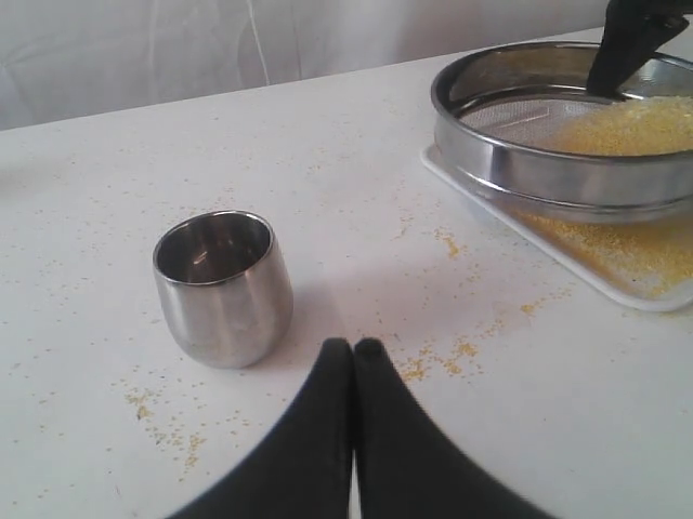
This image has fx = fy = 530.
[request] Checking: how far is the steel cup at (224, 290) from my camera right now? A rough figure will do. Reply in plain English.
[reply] Relative to the camera, the steel cup at (224, 290) sits at a depth of 26 centimeters.
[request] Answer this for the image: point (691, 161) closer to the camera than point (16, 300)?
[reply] yes
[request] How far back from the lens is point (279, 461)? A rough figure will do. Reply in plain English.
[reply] The camera sees point (279, 461) at a depth of 7 centimeters.
